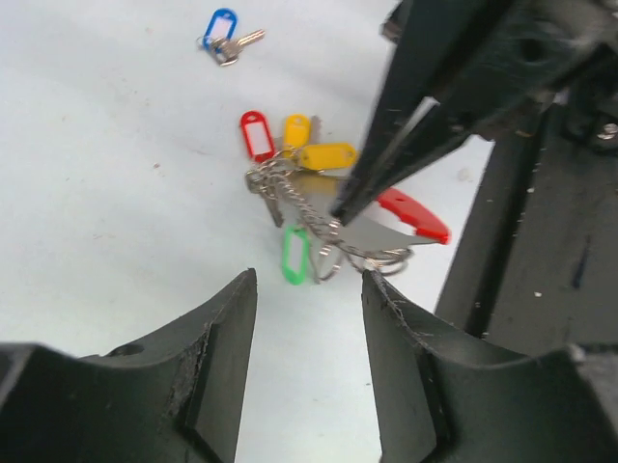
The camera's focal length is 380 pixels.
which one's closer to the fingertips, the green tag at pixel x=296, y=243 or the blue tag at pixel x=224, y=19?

green tag

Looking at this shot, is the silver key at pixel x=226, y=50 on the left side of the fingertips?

Yep.

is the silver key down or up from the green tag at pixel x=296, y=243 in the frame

up

